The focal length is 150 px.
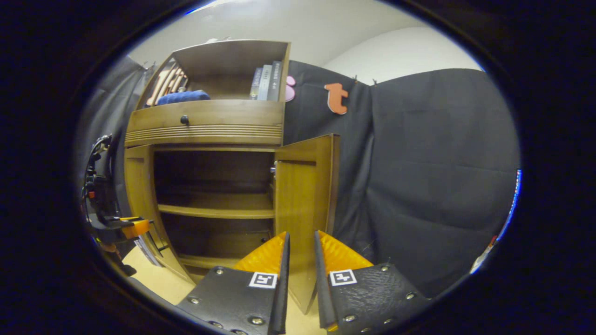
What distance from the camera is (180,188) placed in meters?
0.55

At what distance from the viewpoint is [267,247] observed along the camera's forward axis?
10.8 cm

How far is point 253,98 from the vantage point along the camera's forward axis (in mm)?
461

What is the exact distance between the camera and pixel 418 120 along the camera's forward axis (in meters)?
0.60

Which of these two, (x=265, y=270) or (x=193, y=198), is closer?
(x=265, y=270)

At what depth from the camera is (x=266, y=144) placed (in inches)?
14.81

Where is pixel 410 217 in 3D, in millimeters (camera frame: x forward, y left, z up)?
(616, -631, -296)

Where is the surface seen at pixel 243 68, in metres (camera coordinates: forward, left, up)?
(0.553, 0.286, 0.606)

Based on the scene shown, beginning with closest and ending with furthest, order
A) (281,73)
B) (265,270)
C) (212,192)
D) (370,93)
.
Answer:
(265,270)
(281,73)
(212,192)
(370,93)

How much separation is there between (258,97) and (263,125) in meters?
0.20

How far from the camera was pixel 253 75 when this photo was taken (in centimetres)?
63.0

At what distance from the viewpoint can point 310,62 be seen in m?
1.81

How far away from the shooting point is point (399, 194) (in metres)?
0.72

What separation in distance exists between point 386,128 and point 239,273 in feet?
3.51

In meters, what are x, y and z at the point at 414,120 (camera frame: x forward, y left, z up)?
(0.632, -0.689, 0.345)

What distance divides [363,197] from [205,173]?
0.99m

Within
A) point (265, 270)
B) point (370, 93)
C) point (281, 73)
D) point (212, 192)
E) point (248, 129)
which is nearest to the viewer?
point (265, 270)

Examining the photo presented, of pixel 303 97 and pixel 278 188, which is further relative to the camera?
pixel 303 97

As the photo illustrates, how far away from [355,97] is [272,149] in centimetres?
89.2

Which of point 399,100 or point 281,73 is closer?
point 281,73

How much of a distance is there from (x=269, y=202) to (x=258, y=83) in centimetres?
52.1

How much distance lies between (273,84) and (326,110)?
471 millimetres

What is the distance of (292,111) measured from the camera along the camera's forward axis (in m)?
0.79
